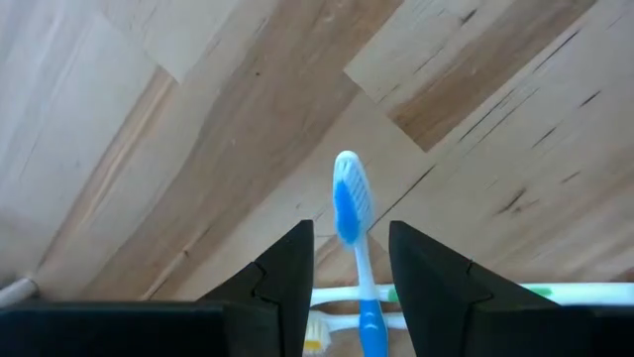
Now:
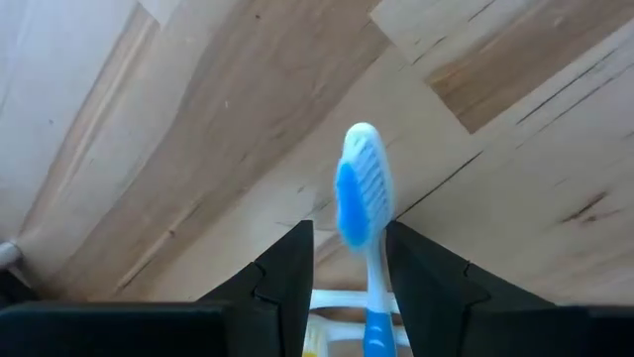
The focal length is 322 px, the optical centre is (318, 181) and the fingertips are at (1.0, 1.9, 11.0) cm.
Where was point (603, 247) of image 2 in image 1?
[529, 230]
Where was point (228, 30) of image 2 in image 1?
[234, 85]
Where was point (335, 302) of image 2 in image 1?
[333, 298]
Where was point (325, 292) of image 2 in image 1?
[325, 286]
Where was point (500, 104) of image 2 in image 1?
[444, 129]
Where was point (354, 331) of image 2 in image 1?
[351, 321]
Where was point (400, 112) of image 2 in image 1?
[372, 140]
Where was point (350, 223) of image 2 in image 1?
[345, 225]
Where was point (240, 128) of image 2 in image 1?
[245, 160]
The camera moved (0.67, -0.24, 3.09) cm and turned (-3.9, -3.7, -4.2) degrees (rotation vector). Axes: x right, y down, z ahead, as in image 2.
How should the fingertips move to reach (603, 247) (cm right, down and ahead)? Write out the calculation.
Match in image 1: (529, 230)
Lens distortion: small
Without the rotation = (529, 230) rotated by (3.9, 3.7, 4.2) degrees = (554, 226)
Shift in x = 554 - 603 = -49 px
Pixels from centre = 554 - 318 = 236 px
Depth = (focal length × move right - pixels from centre × move ahead) / shift = (322 × 0.67 - 236 × 3.09) / (-49) = (215.74 - 729.24) / (-49) = -513.5 / (-49) = 10.5 cm
Right of the camera = (x - centre x) × depth / focal length = (603 - 318) × 10.5 / 322 = 9.3 cm
Down from the camera = (y - centre y) × depth / focal length = (247 - 181) × 10.5 / 322 = 2.2 cm
Offset = (right, down, depth) - fingertips = (9.3, 2.2, 10.5) - (1.0, 1.9, 11.0) = (8.3, 0.3, -0.5) cm
Between the fingers? no
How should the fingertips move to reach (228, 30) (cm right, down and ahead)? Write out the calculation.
Match in image 1: (234, 85)
Lens distortion: small
Without the rotation = (234, 85) rotated by (3.9, 3.7, 4.2) degrees = (262, 57)
Shift in x = 262 - 228 = 34 px
Pixels from centre = 262 - 318 = -56 px
Depth = (focal length × move right - pixels from centre × move ahead) / shift = (322 × 0.67 - (-56) × 3.09) / 34 = (215.74 - (-173.04)) / 34 = 388.78 / 34 = 11.4 cm
Right of the camera = (x - centre x) × depth / focal length = (228 - 318) × 11.4 / 322 = -3.2 cm
Down from the camera = (y - centre y) × depth / focal length = (30 - 181) × 11.4 / 322 = -5.3 cm
Offset = (right, down, depth) - fingertips = (-3.2, -5.3, 11.4) - (1.0, 1.9, 11.0) = (-4.2, -7.2, 0.4) cm
Between the fingers? no
